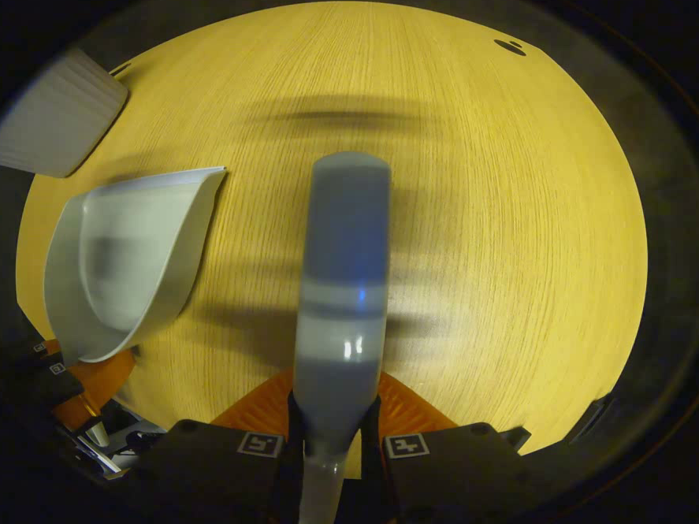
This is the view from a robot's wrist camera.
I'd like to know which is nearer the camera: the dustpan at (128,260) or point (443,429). point (443,429)
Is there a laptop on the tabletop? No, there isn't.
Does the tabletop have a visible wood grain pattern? Yes, it does.
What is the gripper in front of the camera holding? A long, smooth grey handle.
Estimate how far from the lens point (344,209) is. approximately 9.6 centimeters
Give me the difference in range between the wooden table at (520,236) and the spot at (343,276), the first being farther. approximately 5.4 centimeters
